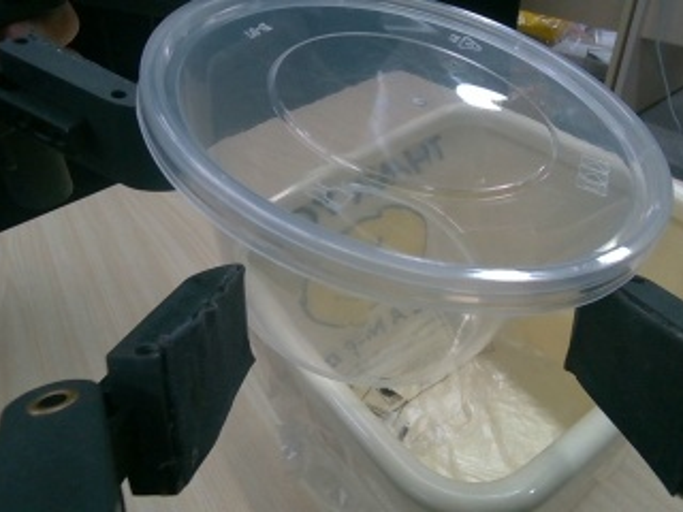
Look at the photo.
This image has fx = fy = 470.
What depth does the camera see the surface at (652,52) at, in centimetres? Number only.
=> 144.9
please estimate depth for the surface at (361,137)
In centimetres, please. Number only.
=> 11.3
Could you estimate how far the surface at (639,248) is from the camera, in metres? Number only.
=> 0.076
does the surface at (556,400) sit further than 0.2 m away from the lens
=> Yes
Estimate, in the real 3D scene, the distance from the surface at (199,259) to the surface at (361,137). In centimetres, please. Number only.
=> 32.3
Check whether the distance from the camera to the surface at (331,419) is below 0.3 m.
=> Yes
